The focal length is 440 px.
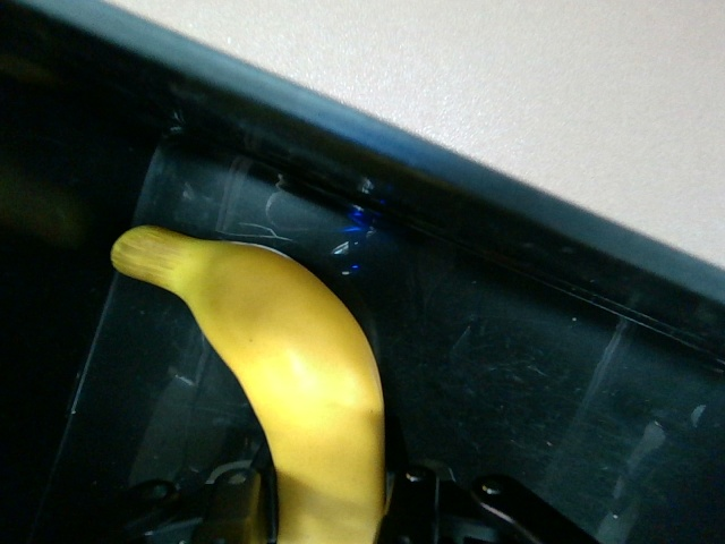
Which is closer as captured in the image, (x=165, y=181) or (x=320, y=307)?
(x=320, y=307)

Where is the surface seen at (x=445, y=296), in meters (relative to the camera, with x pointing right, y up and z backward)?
(0.028, -0.007, -0.152)

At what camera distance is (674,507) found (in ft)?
0.54

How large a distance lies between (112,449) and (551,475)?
16.4 centimetres

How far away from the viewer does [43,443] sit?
15.4 centimetres

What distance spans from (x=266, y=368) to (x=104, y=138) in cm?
8.2

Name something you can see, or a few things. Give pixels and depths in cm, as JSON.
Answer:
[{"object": "banana", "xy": [306, 397], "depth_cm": 11.7}]

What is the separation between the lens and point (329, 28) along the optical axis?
14.2 centimetres

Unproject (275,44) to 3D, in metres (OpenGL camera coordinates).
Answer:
(-0.029, 0.076, -0.143)

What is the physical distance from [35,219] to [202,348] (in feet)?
0.21

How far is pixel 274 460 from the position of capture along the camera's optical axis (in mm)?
125

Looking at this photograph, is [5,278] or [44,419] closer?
[5,278]

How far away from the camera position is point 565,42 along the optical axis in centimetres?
14.1

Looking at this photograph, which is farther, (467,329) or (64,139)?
(467,329)

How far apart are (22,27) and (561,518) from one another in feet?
0.48

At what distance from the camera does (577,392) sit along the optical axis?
15.7 centimetres

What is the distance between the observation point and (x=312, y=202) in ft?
0.49

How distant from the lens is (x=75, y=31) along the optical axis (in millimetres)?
79
